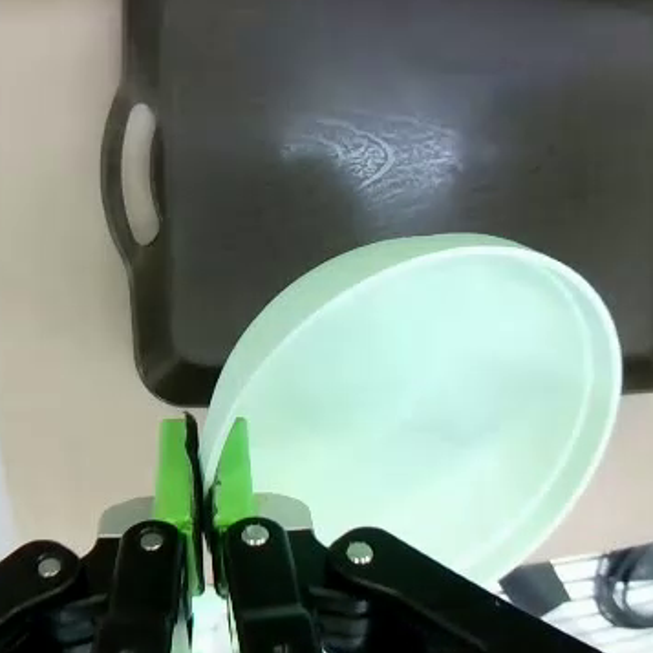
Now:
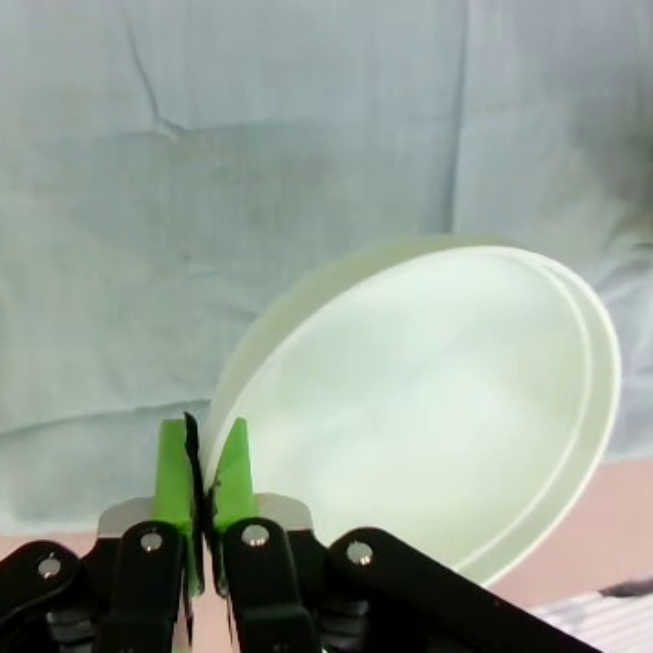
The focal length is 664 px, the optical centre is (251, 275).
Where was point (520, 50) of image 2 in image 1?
[493, 119]
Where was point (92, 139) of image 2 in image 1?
[246, 156]
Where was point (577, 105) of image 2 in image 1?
[531, 153]
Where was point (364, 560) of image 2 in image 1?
on the gripper
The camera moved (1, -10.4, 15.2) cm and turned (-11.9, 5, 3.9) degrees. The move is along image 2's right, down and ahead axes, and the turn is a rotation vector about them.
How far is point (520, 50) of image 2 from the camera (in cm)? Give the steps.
Match in image 1: (493, 119)
Lens distortion: too large to triangulate
Estimated depth ≈ 22.0 cm
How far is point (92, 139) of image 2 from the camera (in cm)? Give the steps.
Match in image 1: (246, 156)
Lens distortion: small
Without the rotation = (246, 156) rotated by (11.9, -5, -3.9) degrees = (172, 8)
Disparity in y = 8 - 139 = -131 px
Pixels from centre = 8 - 275 = -267 px
Depth = (focal length · move down - pixels from centre · move ahead) / disparity = (664 · (-10.4) - (-267) · 15.2) / (-131) = (-6905.6 - (-4058.4)) / (-131) = -2847.2 / (-131) = 21.7 cm
